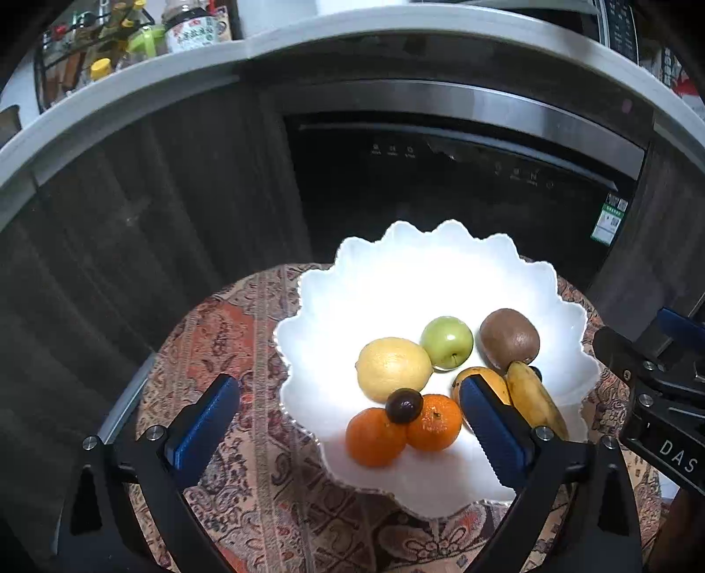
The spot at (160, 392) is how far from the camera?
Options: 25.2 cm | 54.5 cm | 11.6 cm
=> 25.2 cm
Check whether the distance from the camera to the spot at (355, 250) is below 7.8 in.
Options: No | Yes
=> No
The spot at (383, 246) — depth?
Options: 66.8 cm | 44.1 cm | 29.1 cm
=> 29.1 cm
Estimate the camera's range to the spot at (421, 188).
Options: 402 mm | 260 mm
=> 402 mm
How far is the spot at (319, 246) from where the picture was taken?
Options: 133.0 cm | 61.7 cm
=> 61.7 cm
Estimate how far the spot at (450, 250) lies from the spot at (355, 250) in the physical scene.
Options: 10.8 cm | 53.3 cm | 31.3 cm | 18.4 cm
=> 10.8 cm
